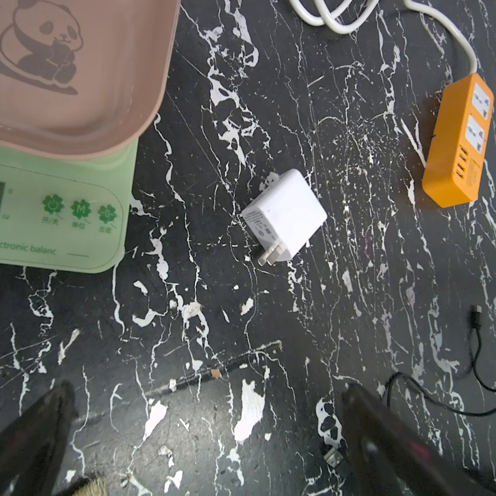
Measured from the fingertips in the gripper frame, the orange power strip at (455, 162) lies 10.7 inches right, 0.9 inches up and 9.7 inches forward.
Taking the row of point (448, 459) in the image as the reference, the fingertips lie above it.
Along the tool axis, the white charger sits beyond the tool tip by 5.4 inches.
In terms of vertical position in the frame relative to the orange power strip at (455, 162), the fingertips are further down.
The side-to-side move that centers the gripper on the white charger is 2.3 inches right.
